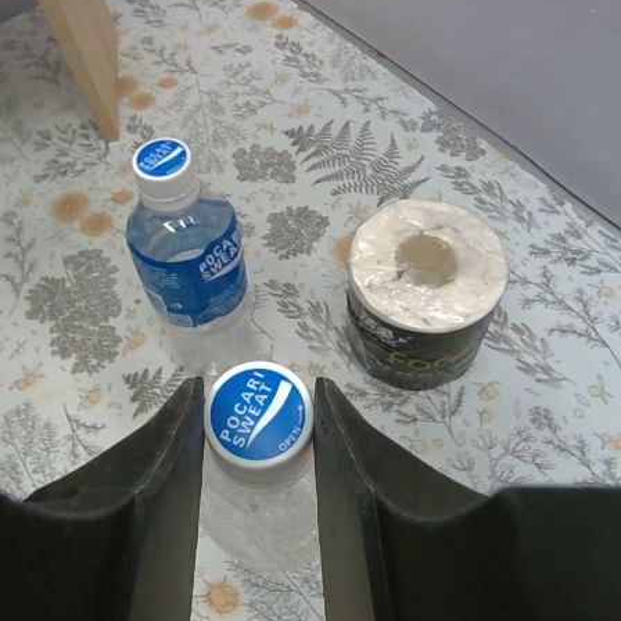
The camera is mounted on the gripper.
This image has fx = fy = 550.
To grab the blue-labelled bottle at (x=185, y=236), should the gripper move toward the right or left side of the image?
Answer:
left
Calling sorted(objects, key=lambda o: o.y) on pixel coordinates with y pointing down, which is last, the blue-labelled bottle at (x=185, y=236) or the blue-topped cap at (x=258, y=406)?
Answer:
the blue-topped cap
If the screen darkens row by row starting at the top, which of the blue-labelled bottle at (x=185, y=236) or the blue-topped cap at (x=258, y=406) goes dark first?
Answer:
the blue-labelled bottle
